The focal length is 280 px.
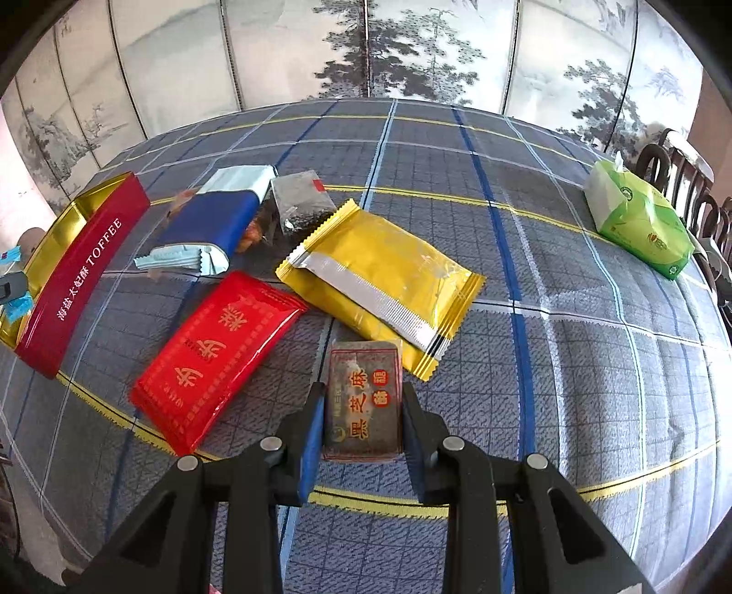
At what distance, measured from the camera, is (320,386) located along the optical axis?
0.355 ft

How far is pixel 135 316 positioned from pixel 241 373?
11.4cm

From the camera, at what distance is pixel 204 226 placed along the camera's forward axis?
0.140 meters

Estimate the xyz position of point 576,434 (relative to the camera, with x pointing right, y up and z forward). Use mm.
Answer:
(113, -62, 105)

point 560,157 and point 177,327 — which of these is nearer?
point 177,327

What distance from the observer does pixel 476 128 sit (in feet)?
1.035

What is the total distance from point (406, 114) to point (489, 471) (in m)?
0.442

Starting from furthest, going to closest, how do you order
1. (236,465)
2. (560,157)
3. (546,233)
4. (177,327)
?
(560,157)
(546,233)
(177,327)
(236,465)

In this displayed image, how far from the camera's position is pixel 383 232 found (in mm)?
154

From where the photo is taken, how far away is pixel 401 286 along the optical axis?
139 mm

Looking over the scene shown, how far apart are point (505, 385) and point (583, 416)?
0.178ft

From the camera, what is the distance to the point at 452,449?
0.237 feet

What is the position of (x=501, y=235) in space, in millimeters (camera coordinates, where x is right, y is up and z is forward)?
(104, 60, 183)

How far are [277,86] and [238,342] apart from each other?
1.025 meters

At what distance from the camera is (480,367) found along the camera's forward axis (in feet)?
0.429

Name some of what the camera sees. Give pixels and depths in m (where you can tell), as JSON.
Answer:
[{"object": "checked tablecloth", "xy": [572, 366], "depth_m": 0.125}, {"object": "blue packet", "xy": [211, 224], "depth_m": 0.141}, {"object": "large yellow packet", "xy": [380, 283], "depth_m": 0.140}, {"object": "painted folding screen", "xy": [366, 50]}, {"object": "brown sesame snack bar", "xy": [364, 398], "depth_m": 0.105}, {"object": "small dark sachet", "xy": [302, 206], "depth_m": 0.164}]

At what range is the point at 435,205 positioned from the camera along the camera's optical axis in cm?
20.2

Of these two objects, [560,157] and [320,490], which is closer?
[320,490]
